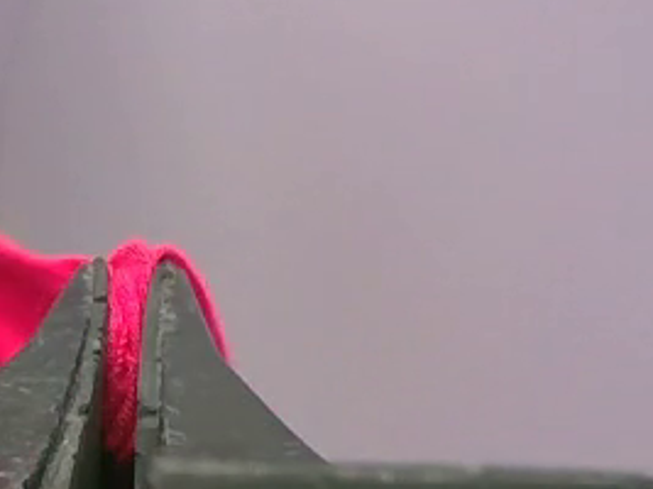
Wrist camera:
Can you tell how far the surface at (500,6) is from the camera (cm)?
66 cm
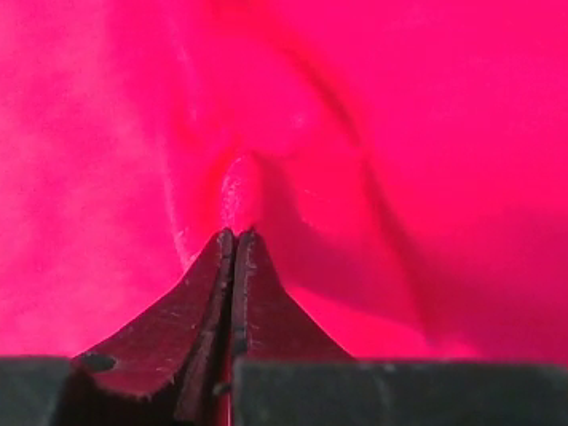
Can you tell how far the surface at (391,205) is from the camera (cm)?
17 cm
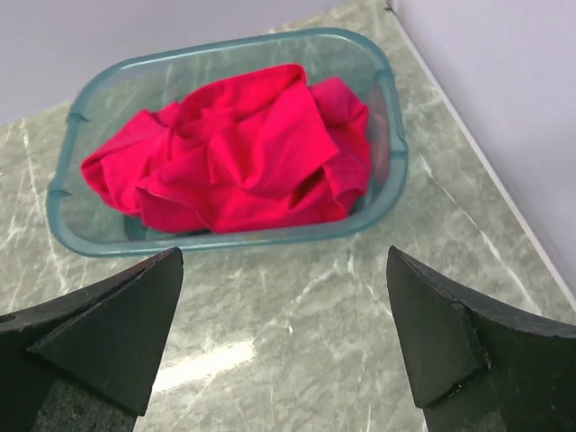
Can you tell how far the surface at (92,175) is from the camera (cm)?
39 cm
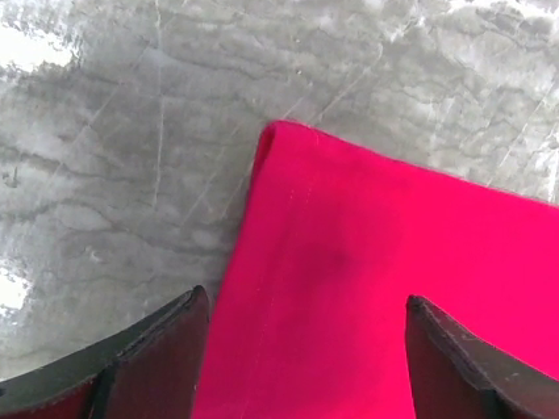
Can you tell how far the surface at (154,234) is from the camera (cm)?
18 cm
